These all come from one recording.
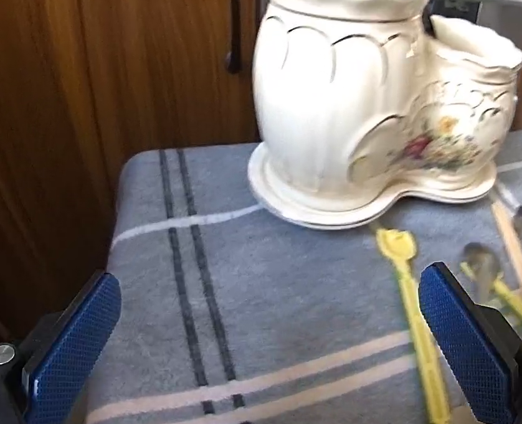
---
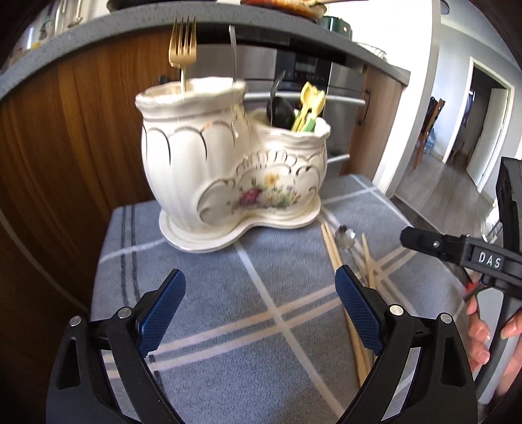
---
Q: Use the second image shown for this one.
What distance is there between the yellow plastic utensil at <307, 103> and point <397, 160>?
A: 1.025 m
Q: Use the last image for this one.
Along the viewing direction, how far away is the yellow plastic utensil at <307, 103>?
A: 0.177 m
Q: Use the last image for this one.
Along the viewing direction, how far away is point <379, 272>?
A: 0.192 m
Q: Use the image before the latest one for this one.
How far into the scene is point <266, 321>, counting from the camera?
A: 0.199 m
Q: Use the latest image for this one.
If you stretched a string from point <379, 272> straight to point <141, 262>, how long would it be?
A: 0.260 m
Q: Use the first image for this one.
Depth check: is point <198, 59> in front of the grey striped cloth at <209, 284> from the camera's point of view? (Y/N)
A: N
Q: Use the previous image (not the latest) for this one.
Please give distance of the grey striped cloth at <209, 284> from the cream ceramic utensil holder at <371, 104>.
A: 0.130 m
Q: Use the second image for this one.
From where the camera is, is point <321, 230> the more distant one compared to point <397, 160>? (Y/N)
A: N
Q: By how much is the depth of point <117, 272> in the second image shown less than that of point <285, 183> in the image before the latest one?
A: 0.067 m
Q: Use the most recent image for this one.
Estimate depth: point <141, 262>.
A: 0.181 m
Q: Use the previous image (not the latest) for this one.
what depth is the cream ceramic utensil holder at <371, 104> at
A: 0.166 m
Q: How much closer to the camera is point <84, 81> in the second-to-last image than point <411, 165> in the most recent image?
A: 1.362 m
